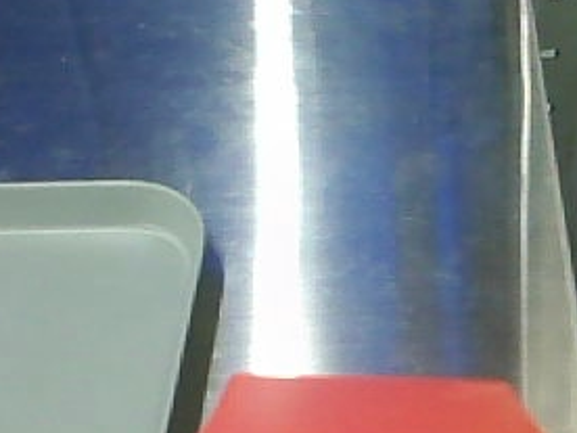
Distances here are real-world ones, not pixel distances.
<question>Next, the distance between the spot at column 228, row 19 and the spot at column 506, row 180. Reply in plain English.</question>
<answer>The vector from the spot at column 228, row 19 to the spot at column 506, row 180 has a length of 17.0 centimetres.</answer>
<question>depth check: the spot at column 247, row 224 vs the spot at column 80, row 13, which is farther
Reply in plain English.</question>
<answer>As for the spot at column 247, row 224 and the spot at column 80, row 13, the farther away is the spot at column 80, row 13.</answer>
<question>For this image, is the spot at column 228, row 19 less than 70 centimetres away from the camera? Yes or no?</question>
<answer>yes</answer>
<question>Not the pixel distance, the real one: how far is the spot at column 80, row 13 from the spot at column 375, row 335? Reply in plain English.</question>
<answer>The straight-line distance between the spot at column 80, row 13 and the spot at column 375, row 335 is 25.0 centimetres.</answer>
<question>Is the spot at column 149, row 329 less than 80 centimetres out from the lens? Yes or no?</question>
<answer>yes</answer>
